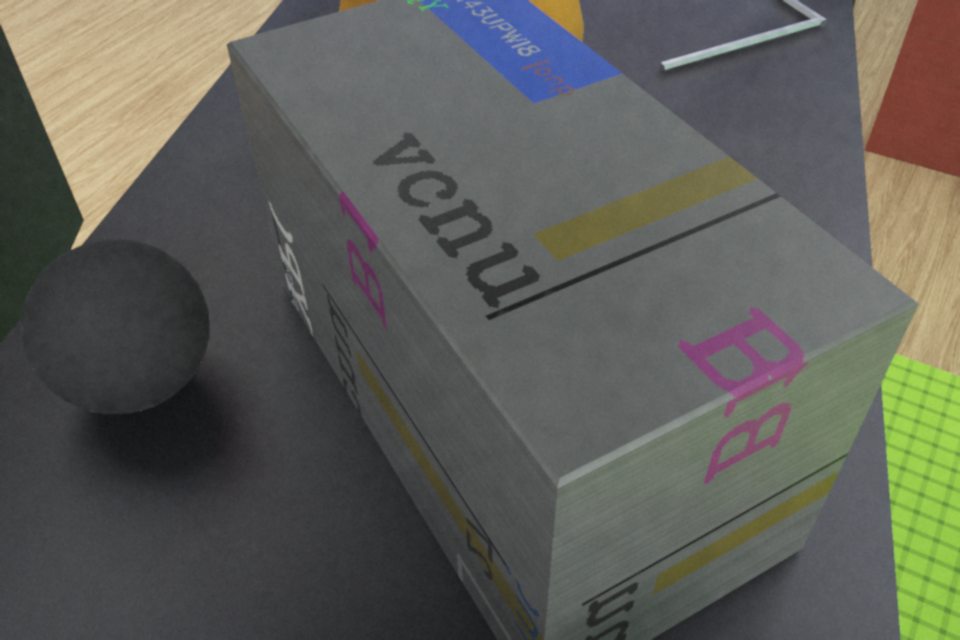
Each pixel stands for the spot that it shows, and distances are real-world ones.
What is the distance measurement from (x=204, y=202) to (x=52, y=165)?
0.299 meters

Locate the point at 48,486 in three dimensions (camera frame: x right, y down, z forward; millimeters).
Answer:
(-96, 37, 201)

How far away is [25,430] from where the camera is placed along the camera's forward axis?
0.212 metres

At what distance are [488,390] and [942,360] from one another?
1568 millimetres

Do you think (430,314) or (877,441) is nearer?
(430,314)

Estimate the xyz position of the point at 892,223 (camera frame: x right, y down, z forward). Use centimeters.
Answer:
(78.8, -18.4, 173.5)

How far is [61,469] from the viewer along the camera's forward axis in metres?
0.204

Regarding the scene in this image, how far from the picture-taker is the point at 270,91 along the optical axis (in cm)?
17.7

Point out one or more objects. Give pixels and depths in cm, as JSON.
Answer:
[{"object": "box", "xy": [559, 310], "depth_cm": 13.5}, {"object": "ball", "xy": [115, 326], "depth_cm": 18.9}]

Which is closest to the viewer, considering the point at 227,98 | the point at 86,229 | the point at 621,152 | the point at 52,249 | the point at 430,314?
the point at 430,314

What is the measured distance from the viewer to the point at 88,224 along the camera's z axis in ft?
5.786

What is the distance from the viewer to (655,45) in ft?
1.079

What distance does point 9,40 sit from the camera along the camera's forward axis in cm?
225.9

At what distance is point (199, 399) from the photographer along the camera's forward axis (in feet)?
0.715

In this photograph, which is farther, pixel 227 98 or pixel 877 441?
pixel 227 98

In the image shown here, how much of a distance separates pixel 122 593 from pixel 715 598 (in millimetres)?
119

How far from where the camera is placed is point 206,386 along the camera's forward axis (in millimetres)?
221

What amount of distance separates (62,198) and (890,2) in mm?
2346
